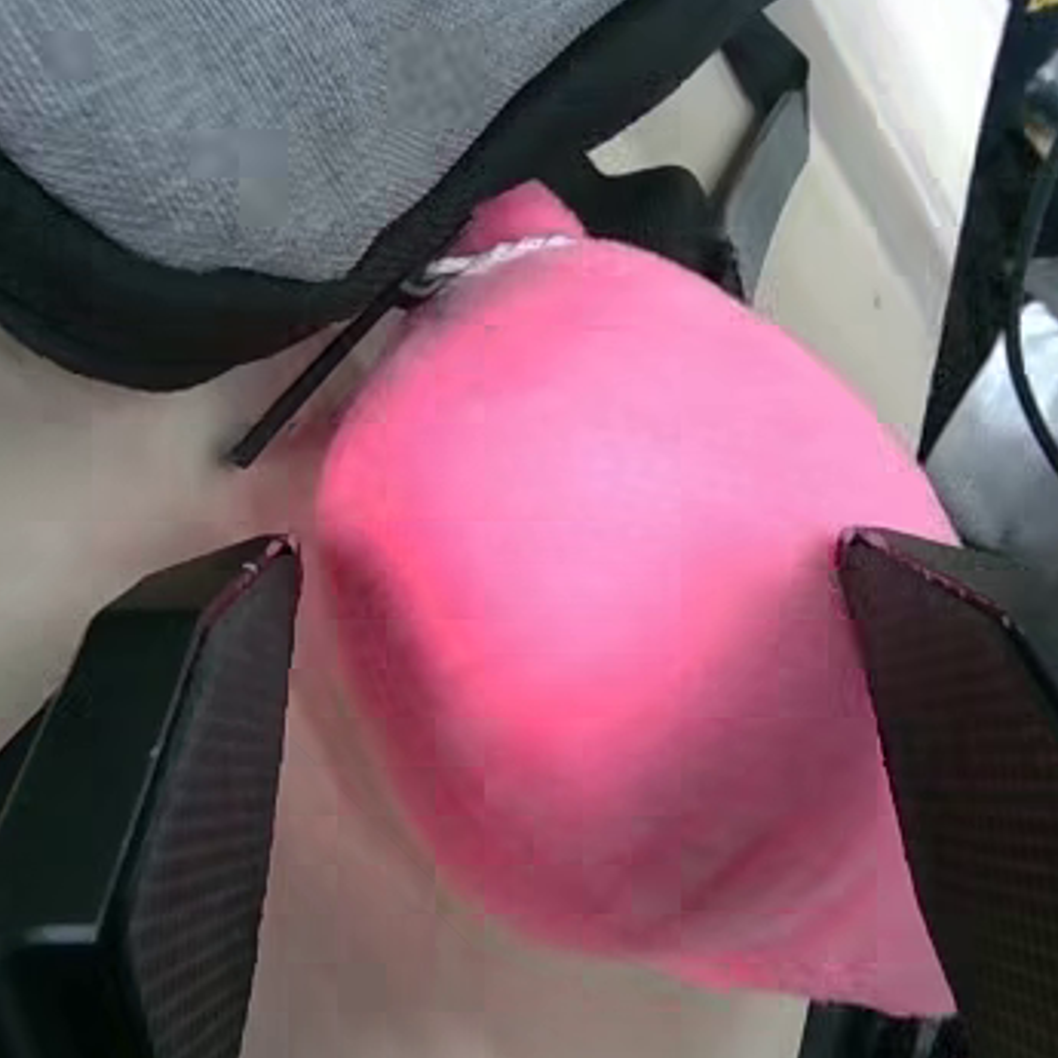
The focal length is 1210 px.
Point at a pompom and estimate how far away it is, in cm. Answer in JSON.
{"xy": [621, 565], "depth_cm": 9.6}
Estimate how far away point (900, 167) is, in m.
0.333
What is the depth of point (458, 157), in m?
0.127
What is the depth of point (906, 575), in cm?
8.6
